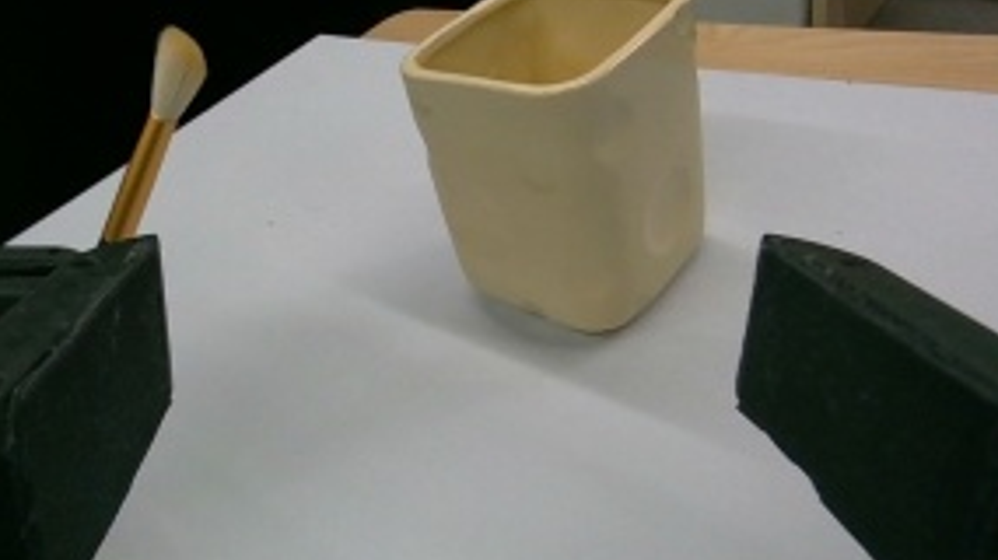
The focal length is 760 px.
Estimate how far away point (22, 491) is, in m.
0.064
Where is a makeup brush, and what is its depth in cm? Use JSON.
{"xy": [180, 68], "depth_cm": 17.8}
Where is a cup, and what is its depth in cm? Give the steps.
Location: (572, 194)
Edges: (432, 166), (698, 143)
Apparent size = sqrt((698 - 432)^2 + (166 - 143)^2) = 267 px
Physical size: about 9.3 cm
Distance from the camera = focal length * physical size / apparent size = 760 * 9.3 / 267 = 26.5 cm
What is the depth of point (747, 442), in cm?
23.6
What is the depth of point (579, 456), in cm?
24.9
